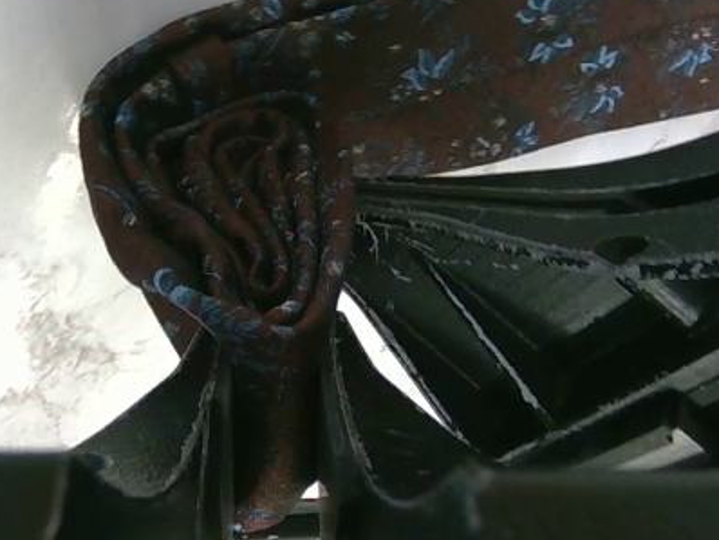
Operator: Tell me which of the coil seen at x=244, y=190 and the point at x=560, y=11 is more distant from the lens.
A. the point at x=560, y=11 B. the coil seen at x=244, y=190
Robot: A. the point at x=560, y=11
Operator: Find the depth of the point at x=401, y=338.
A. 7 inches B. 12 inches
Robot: A. 7 inches
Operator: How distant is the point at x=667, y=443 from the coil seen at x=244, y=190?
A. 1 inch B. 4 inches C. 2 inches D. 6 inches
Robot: B. 4 inches
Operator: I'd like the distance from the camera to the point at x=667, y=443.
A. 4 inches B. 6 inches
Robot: B. 6 inches
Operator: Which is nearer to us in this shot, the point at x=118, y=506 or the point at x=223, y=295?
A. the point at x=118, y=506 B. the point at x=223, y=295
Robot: A. the point at x=118, y=506
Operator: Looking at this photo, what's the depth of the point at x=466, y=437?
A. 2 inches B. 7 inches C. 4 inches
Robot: B. 7 inches
